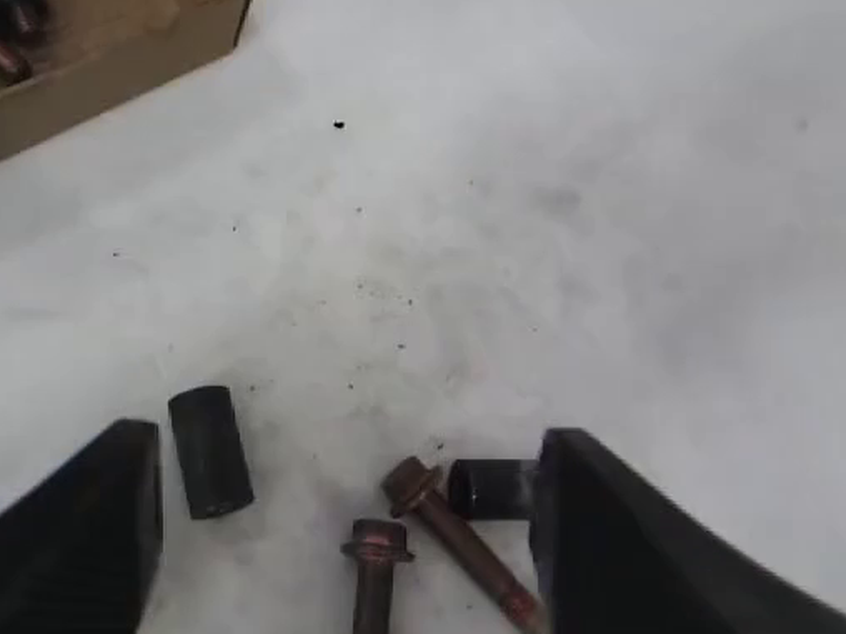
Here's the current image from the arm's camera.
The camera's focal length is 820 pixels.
The camera is separated from the loose sleeve by nine inches.
